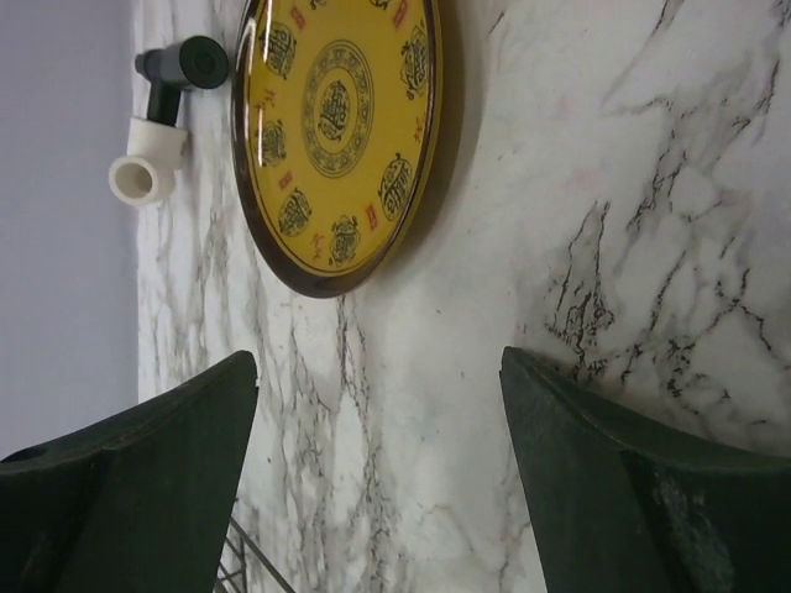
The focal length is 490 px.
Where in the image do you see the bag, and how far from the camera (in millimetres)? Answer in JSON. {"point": null, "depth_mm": null}
